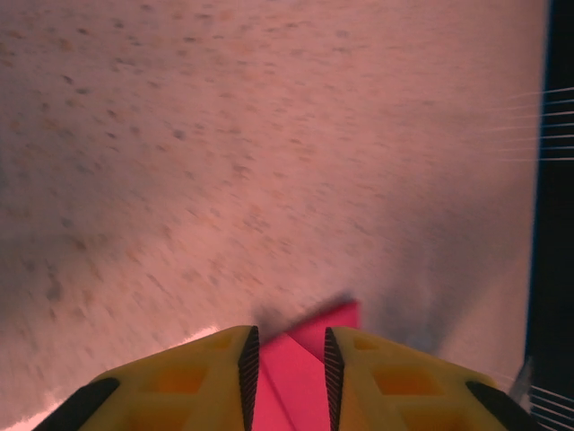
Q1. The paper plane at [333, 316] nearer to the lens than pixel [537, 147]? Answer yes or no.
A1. yes

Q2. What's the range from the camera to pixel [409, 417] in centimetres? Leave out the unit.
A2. 5.6

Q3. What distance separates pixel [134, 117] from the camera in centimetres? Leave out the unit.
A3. 11.2

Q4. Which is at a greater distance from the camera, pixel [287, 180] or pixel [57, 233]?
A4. pixel [287, 180]

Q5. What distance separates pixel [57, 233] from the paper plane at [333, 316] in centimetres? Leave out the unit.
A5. 14.1

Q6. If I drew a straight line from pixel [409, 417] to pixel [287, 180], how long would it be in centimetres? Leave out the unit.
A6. 11.8

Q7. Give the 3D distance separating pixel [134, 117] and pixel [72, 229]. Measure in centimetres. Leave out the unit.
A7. 4.0

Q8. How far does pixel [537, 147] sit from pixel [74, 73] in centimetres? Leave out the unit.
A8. 63.2

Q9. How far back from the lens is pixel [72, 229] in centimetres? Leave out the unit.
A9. 10.2

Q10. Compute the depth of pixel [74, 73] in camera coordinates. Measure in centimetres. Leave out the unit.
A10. 9.9

